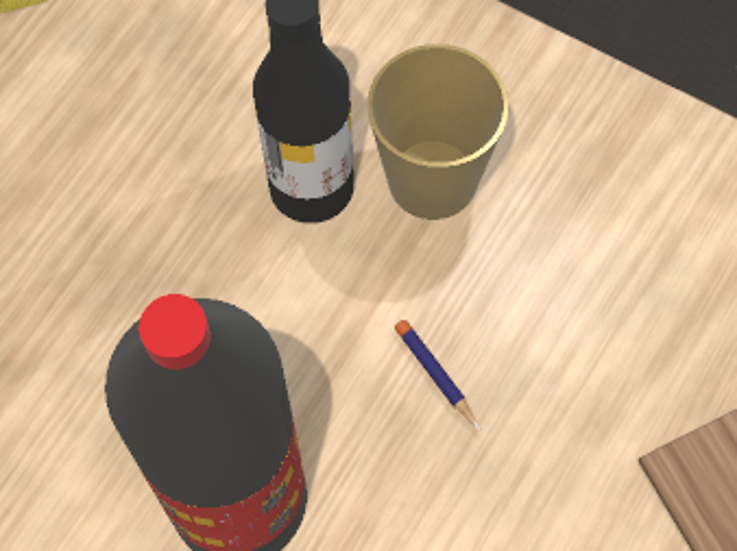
the pen at (435, 371) depth (from camera) (m) ... 0.942
the cup at (437, 125) depth value (m) ... 0.996
dist the pen at (435, 371) to the cup at (437, 125) (m) ... 0.175
viewer distance to point (328, 175) (m) ... 0.932
